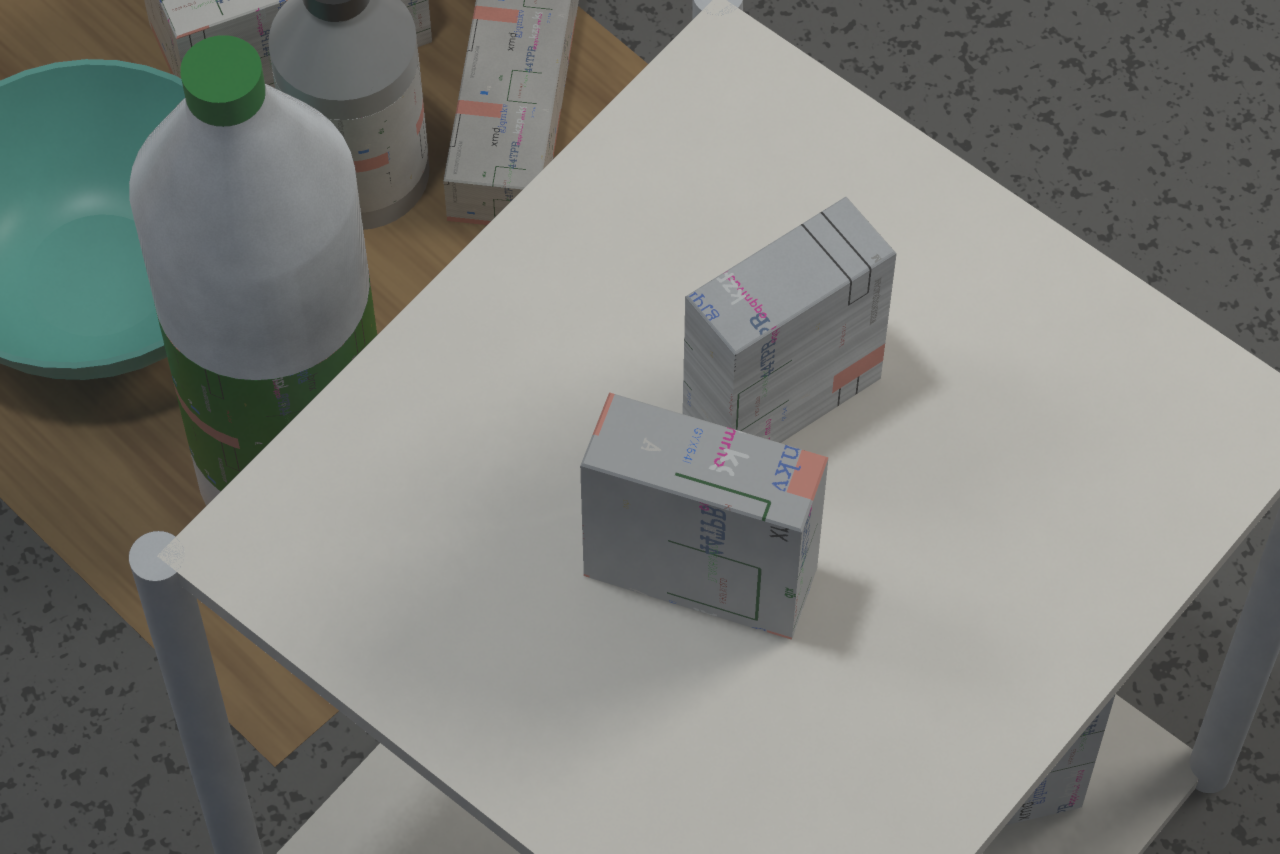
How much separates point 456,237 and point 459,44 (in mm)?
109

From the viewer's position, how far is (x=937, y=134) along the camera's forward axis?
64.11 inches

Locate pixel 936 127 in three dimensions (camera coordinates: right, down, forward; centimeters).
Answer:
(14.0, -14.2, 163.0)

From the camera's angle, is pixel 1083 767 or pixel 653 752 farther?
pixel 1083 767

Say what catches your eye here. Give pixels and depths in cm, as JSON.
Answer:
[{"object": "box", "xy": [790, 327], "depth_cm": 111.7}, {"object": "bowl", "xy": [76, 218], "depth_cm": 160.0}]

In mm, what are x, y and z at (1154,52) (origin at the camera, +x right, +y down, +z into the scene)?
(246, -179, 1651)

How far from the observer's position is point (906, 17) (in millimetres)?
1660

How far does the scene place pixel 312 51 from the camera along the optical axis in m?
1.499

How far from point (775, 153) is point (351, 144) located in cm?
34.5

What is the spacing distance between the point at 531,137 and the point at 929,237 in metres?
0.394

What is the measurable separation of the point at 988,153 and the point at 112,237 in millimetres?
411

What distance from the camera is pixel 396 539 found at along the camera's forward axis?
46.04 inches

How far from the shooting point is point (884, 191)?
1236mm

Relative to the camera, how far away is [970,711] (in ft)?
3.737

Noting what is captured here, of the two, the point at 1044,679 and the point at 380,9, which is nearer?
the point at 1044,679

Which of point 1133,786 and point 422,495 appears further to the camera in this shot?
point 1133,786

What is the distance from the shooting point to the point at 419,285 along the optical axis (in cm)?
158.8

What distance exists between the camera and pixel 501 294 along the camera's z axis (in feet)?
3.988
